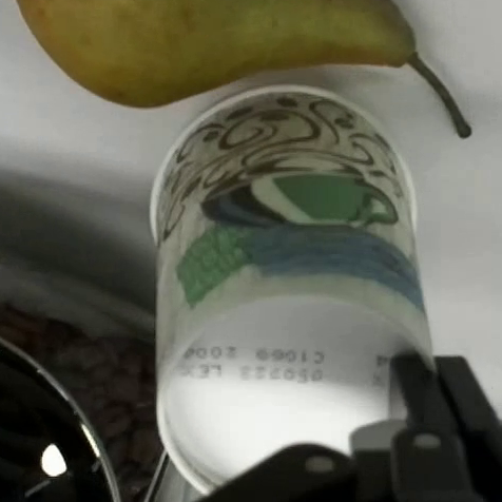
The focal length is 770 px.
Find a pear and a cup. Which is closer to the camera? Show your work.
Pear: at (165, 14), depth: about 20.8 cm
Cup: at (282, 211), depth: about 18.0 cm
Comparison: 18.0 < 20.8
Answer: cup
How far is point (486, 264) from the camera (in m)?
0.31
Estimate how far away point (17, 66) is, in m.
0.28
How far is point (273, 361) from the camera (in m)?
0.17
